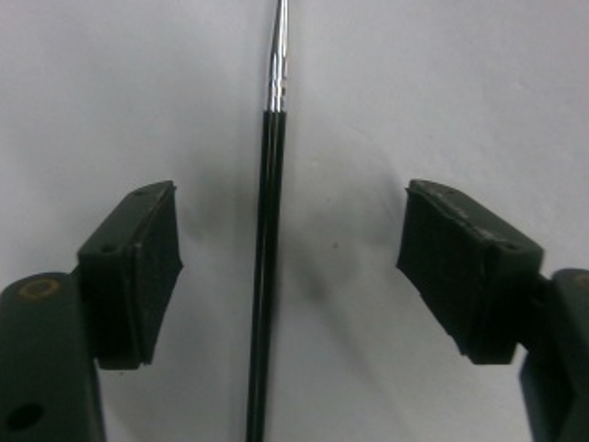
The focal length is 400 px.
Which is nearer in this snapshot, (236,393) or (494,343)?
(494,343)

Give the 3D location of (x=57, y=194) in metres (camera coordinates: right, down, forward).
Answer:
(-0.066, -0.007, 0.106)

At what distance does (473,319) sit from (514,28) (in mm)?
75

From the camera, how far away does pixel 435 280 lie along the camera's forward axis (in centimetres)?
8.6

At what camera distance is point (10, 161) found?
103mm

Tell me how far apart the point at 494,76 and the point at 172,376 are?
0.124 metres

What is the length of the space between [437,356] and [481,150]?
61 millimetres

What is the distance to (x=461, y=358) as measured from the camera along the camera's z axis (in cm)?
12.4

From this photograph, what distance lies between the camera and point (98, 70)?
100mm

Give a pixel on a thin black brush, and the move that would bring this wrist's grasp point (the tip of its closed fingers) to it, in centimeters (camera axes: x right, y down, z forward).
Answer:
[269, 277], offset (-0.7, 1.0, 0.1)

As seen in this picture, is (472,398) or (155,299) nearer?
(155,299)

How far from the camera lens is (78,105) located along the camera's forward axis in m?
0.101

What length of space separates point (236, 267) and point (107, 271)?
0.052m

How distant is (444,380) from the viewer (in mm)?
125

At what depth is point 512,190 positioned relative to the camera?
11.3cm

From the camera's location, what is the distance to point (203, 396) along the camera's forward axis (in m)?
0.123

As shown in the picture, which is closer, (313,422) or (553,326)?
(553,326)

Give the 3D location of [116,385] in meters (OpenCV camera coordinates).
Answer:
(-0.056, 0.052, 0.121)
